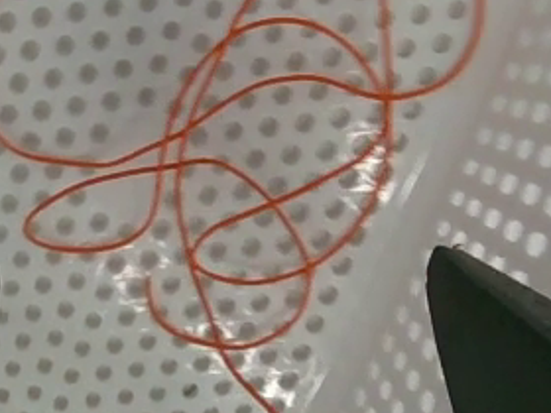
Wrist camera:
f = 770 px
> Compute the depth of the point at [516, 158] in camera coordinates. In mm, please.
237 millimeters.
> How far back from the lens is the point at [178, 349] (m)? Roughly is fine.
0.29 meters.
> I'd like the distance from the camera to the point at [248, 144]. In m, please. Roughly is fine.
0.27 meters.
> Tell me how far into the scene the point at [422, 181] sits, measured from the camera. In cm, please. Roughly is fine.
27 centimeters.
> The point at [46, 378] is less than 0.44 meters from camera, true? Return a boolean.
True
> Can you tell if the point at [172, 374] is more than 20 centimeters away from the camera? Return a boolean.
True
